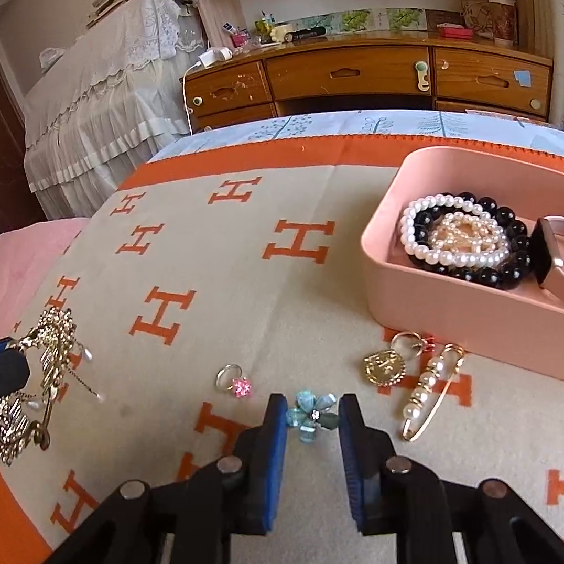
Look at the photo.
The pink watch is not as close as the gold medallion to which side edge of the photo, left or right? Left
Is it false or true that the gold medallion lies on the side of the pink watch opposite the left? False
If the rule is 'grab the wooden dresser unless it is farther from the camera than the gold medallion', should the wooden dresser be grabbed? No
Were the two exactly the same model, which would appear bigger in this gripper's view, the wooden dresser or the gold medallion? The gold medallion
